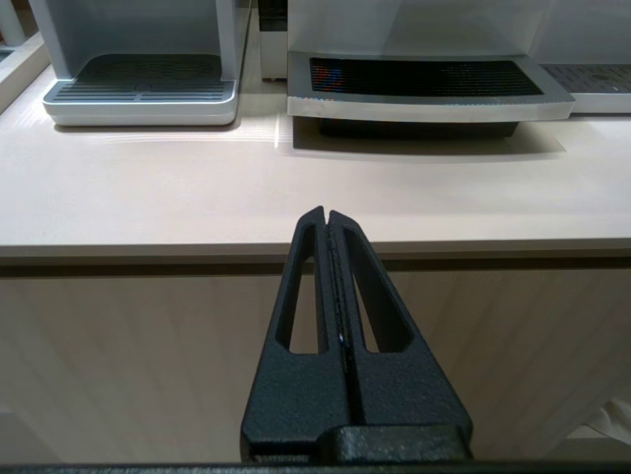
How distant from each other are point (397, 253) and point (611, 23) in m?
0.47

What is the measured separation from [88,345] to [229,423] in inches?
9.64

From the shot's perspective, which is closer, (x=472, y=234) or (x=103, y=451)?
(x=472, y=234)

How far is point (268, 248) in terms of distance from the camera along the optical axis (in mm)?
368

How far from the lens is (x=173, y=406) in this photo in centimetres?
55.2

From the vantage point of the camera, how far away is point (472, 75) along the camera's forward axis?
1.622 feet

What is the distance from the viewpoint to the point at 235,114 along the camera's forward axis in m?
0.51

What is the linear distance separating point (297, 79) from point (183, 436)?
524 millimetres

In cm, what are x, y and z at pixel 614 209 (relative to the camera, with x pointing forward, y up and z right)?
(42.4, 2.6, 28.4)

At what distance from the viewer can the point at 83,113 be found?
1.534 ft

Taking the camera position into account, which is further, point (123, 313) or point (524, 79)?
point (524, 79)

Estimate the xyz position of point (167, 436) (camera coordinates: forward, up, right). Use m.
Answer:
(0.617, -0.296, -0.221)

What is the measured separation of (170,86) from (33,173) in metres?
0.18

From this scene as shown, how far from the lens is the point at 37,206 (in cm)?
38.5

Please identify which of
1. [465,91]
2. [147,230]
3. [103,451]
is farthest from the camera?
[103,451]

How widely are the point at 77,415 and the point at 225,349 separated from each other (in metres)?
0.27

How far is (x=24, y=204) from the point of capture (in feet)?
1.26

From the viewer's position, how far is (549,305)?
0.45 metres

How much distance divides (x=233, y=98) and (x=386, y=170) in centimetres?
19.2

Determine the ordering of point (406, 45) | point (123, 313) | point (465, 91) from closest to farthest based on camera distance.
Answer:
point (123, 313) < point (465, 91) < point (406, 45)

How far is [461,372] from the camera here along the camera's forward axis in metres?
0.53

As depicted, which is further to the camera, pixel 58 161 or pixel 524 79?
pixel 524 79

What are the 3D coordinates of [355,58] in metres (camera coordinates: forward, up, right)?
(0.517, 0.214, 0.046)
